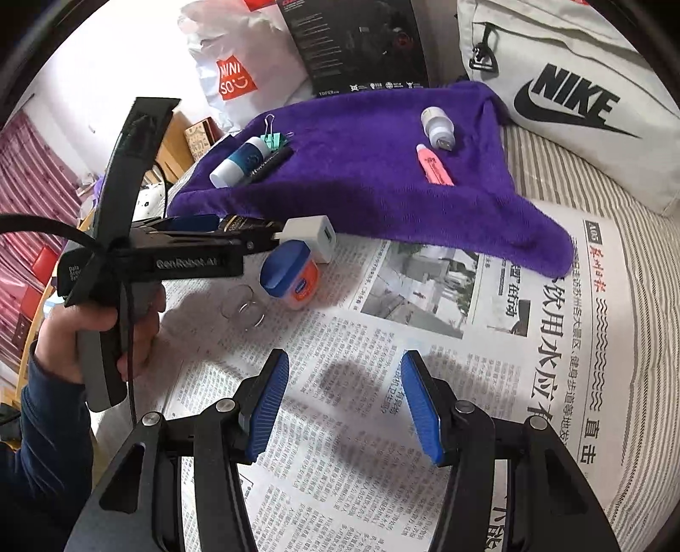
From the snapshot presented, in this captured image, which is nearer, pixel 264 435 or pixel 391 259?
pixel 264 435

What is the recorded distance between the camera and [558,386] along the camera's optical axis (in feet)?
0.305

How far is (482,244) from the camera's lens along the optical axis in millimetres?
140

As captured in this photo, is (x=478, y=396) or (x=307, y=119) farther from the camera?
(x=307, y=119)

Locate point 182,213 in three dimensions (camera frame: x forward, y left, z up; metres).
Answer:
(0.264, 0.197, 0.092)

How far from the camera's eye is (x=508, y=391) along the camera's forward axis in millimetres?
103

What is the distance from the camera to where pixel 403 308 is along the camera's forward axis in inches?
5.76

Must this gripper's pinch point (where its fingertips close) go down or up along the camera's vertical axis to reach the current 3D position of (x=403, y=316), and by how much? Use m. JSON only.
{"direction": "up", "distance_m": 0.021}

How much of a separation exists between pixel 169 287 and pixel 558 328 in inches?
12.52

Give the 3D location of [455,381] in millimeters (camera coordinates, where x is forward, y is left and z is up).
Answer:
(115, -54, -45)

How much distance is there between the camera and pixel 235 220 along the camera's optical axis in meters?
0.230

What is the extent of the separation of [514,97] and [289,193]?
260 mm

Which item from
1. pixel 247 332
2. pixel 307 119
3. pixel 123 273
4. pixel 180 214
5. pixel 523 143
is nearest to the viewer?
pixel 123 273

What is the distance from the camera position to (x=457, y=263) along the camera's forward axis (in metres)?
0.151

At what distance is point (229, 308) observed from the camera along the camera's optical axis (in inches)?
7.24

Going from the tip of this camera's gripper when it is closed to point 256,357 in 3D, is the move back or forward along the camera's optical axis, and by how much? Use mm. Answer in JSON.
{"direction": "forward", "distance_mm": 25}

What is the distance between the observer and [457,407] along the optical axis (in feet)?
0.243

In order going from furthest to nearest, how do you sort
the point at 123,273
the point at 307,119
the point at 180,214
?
the point at 307,119 > the point at 180,214 > the point at 123,273

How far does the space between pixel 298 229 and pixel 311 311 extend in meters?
0.054

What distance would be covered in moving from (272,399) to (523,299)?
139 mm

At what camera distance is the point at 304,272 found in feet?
0.496

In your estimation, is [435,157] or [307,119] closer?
[435,157]

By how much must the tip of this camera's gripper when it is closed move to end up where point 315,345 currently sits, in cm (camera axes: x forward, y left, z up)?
(2.0, 1.8, 0.4)

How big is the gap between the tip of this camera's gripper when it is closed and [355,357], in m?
0.010

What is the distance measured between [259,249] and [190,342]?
0.092 metres

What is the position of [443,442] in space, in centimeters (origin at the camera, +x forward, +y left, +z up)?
(6.4, -2.9, -4.5)

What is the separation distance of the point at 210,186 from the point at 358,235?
0.218 meters
